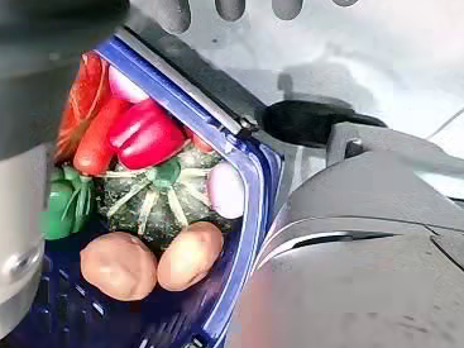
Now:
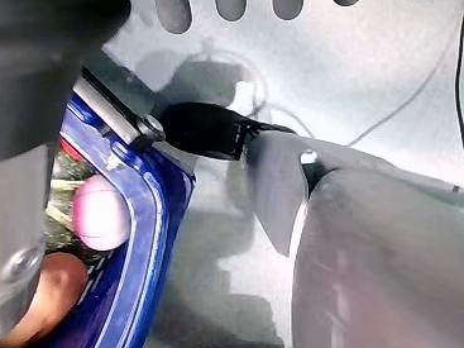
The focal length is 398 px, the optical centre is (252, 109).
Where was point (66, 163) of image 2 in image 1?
[198, 156]
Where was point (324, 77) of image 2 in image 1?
[406, 66]
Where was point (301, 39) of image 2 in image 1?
[380, 34]
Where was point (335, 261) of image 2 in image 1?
[362, 208]
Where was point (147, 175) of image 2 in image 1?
[245, 162]
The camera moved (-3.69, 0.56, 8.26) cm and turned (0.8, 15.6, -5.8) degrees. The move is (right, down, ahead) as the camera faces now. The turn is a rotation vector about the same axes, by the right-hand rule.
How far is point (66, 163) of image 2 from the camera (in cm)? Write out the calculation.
In image 1: (198, 156)
Lens distortion: small
Corrected for the turn = (198, 156) rotated by (-0.8, -15.6, 5.8) degrees = (75, 154)
Disparity in x = 75 − 66 = 9 px, too small to triangulate
Depth by eye ≈ 37.8 cm
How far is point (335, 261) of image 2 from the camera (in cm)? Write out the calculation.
In image 1: (362, 208)
Lens distortion: small
Corrected for the turn = (362, 208) rotated by (-0.8, -15.6, 5.8) degrees = (241, 215)
Disparity in x = 241 − 335 = -94 px
Pixels from centre = 241 − 252 = -11 px
Depth = (focal length × move right − pixels from centre × move ahead) ÷ disparity = (398 × (-3.69) − (-11) × 8.26) ÷ (-94) = (-1468.62 − (-90.86)) ÷ (-94) = -1377.76 ÷ (-94) = 14.7 cm
